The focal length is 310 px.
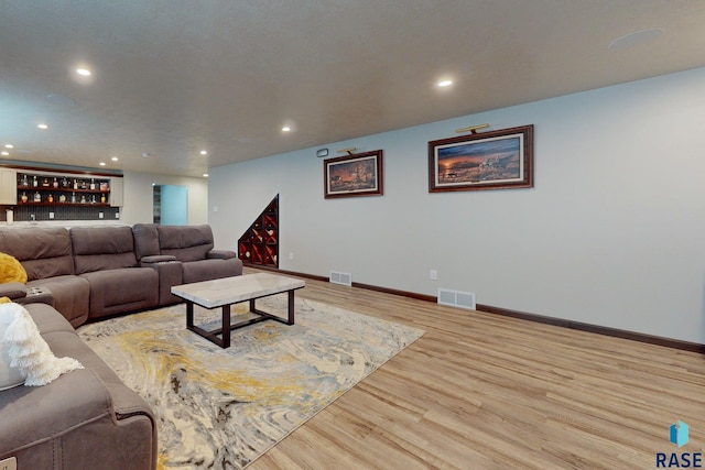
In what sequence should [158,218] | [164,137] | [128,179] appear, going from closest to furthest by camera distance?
[164,137] → [128,179] → [158,218]

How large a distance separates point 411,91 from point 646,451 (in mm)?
2955

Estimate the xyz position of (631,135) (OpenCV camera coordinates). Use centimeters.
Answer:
(250, -89, 282)

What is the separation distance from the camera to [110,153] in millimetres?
5809

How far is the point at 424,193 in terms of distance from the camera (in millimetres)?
4117

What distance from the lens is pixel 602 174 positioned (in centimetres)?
296

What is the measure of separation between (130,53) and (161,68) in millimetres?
253

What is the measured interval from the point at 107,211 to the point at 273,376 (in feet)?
26.7

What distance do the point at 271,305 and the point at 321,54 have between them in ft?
8.98

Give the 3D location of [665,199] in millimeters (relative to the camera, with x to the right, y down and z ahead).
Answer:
(2679, -301, 2691)

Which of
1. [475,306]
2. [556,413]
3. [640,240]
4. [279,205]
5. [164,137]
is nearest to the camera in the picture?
[556,413]

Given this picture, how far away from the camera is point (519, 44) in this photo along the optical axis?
2.19m

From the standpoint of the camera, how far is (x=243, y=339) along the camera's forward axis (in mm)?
2758

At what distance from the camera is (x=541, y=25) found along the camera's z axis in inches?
78.2

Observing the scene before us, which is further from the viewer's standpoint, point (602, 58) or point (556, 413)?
point (602, 58)

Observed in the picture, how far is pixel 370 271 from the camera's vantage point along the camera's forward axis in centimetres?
467

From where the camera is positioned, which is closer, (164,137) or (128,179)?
(164,137)

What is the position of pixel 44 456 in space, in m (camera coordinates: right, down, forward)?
(-0.83, 0.59, 0.84)

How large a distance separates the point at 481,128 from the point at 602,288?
2050 millimetres

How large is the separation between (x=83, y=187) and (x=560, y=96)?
9.45m

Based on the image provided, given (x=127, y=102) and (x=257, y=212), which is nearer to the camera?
(x=127, y=102)

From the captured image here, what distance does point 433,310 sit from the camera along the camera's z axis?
3684 mm

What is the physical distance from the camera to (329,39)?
2.13m
